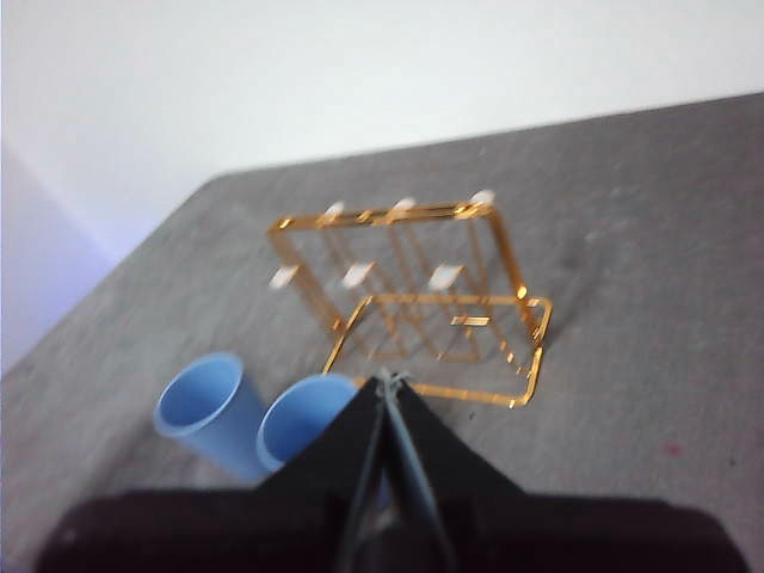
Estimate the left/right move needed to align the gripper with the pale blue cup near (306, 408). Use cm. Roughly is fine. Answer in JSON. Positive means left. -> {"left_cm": 7}
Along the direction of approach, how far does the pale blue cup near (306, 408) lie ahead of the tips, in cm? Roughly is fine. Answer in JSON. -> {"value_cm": 26}
